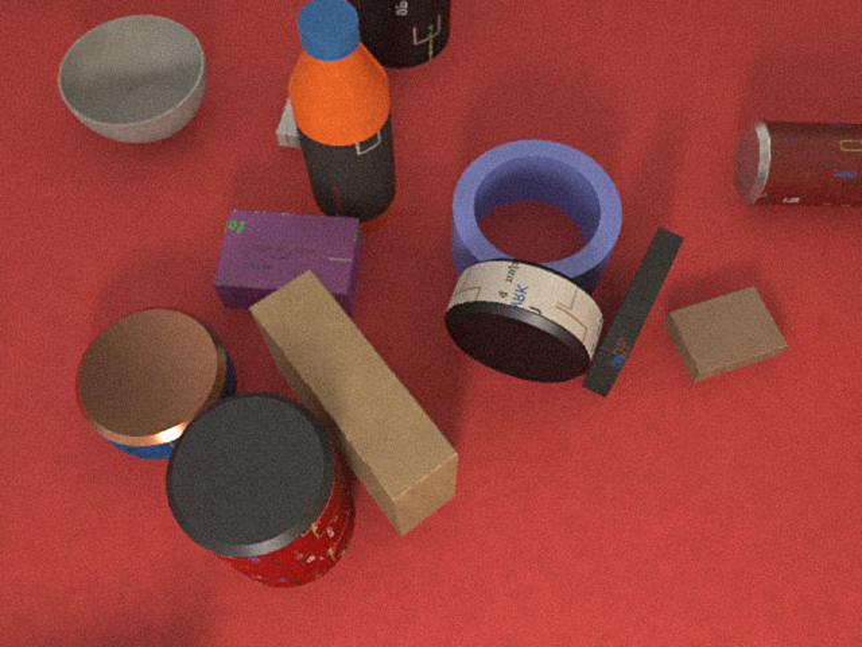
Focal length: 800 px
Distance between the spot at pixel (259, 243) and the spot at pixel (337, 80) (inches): 4.8 in
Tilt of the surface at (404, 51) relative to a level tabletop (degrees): 90°
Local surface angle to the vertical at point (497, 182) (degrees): 0°
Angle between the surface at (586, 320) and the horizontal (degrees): 51°
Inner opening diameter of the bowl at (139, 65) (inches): 3.6 in
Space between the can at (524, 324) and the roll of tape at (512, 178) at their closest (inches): 0.2 in
